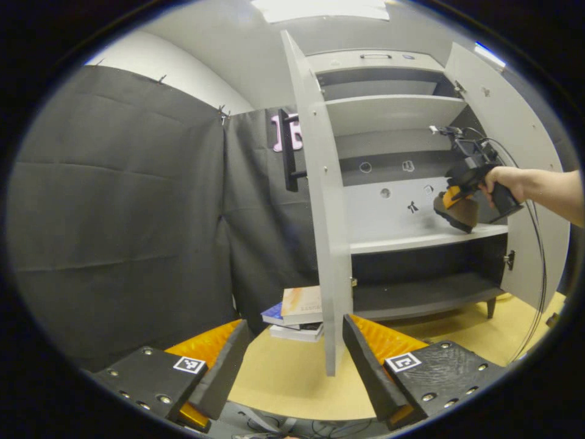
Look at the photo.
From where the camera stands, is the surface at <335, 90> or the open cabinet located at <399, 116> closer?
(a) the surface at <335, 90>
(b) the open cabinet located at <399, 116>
b

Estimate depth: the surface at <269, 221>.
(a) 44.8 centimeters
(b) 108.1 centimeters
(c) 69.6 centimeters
b

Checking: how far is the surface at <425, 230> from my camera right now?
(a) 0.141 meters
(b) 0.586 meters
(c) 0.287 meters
b

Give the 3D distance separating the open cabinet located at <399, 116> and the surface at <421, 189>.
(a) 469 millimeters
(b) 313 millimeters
b

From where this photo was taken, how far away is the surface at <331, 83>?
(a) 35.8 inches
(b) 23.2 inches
b

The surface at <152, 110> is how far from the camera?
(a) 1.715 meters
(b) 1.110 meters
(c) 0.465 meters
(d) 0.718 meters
d

